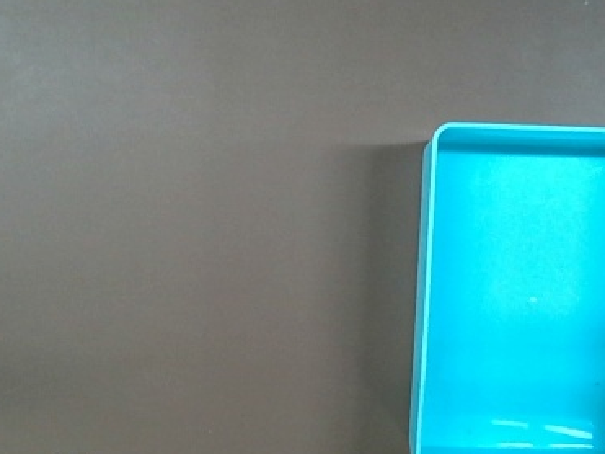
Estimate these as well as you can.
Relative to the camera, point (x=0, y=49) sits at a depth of 23.5 in.
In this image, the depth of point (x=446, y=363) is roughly 24.1 in.
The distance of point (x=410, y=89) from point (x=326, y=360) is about 10.7 in.
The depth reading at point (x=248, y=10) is 23.1 in.
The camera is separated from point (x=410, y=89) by 23.2 in.
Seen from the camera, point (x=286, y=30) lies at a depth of 23.1 in.
